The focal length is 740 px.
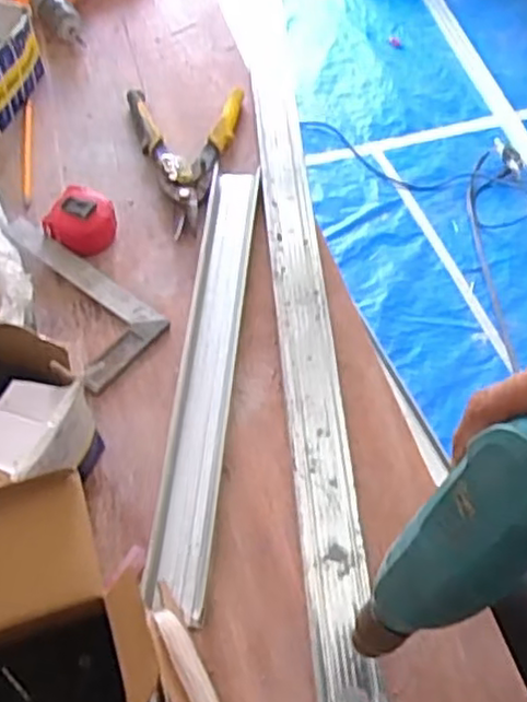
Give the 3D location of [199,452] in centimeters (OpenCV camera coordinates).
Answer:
(-5.5, 8.7, 63.7)

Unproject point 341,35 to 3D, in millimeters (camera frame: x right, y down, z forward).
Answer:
(222, -890, 2099)

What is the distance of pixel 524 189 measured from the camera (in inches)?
68.59

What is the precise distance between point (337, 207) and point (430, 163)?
0.277 m

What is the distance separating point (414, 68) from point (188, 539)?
177.6 centimetres

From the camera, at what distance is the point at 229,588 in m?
0.570

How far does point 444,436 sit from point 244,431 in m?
0.842

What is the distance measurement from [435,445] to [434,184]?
72.1 cm

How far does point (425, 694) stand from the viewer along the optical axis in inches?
20.75

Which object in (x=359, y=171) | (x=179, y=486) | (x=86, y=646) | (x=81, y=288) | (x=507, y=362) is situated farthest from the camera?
(x=359, y=171)

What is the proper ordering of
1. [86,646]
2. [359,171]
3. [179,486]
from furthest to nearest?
[359,171] → [179,486] → [86,646]

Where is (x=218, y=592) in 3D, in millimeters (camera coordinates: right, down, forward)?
(-35, 186, 567)

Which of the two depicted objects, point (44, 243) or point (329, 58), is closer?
point (44, 243)

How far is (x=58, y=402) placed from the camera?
0.567 m

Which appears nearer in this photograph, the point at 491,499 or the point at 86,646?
the point at 491,499

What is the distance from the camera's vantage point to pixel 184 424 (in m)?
0.652

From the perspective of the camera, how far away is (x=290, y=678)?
535 mm

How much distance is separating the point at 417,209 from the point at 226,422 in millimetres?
1221

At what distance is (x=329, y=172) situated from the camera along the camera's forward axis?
1.816 metres

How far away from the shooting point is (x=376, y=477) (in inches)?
23.94

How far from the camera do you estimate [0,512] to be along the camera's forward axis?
49.0cm

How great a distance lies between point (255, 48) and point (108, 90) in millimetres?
1296

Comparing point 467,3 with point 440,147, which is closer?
point 440,147
